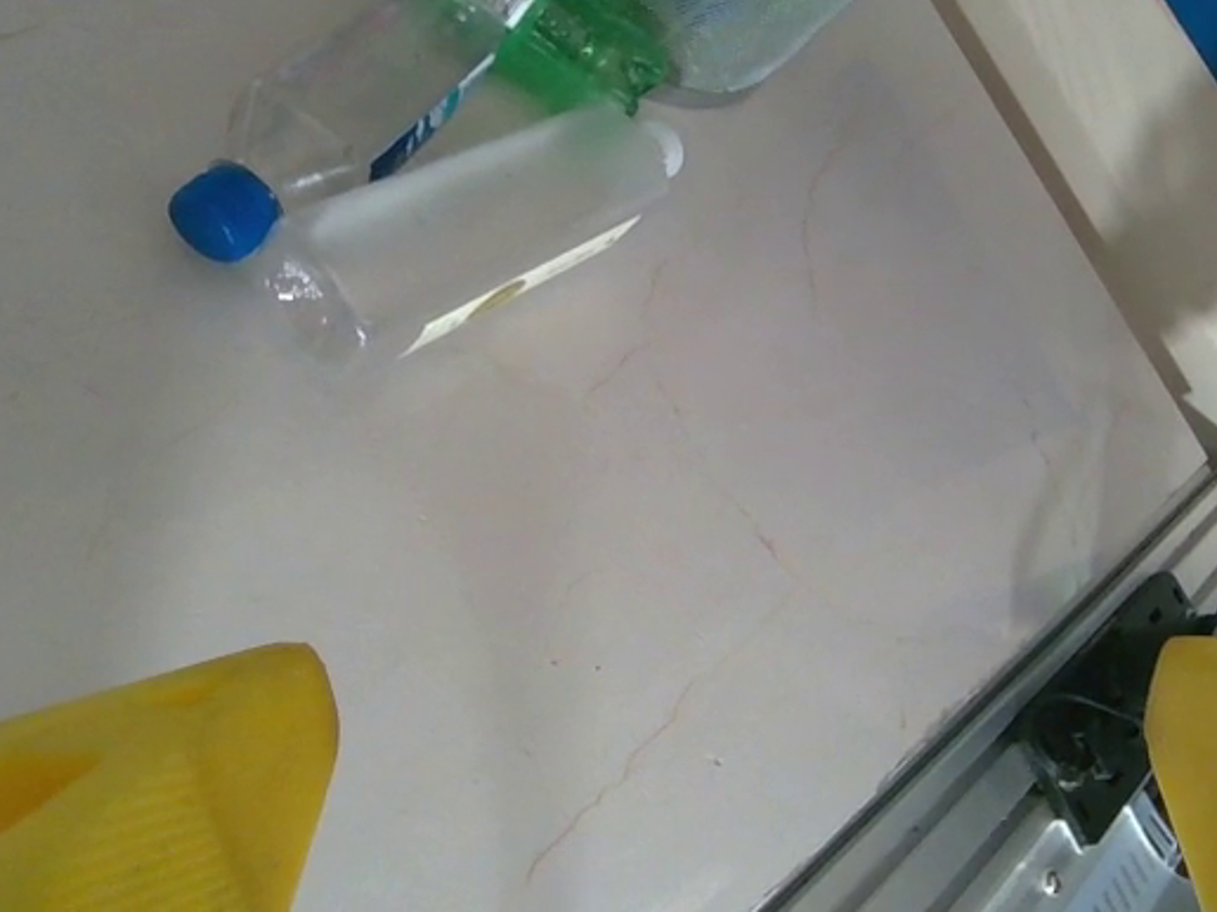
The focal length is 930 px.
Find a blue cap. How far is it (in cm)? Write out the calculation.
Pixel: (228, 213)
Edge pixels: (191, 245), (259, 177)
Apparent size = √((259 - 191)² + (245 - 177)²) = 96 px
Actual size ≈ 3.3 cm
Depth = focal length × actual size / apparent size = 930 × 3.3 / 96 = 32.0 cm
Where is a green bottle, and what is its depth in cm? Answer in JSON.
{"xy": [577, 43], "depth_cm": 44.2}
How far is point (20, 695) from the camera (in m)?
0.262
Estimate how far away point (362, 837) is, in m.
0.294
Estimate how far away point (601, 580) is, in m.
0.379
